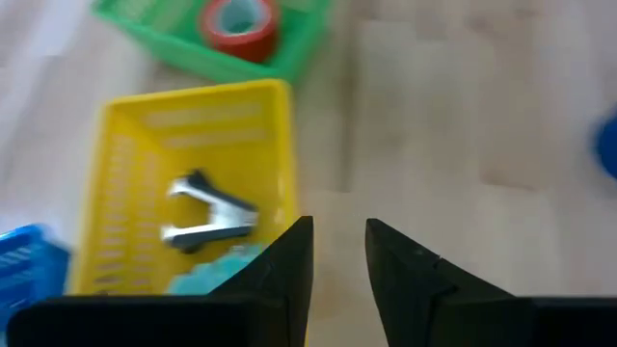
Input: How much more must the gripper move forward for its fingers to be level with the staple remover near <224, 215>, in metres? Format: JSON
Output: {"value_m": 0.08}
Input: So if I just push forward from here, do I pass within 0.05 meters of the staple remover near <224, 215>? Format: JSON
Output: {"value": false}
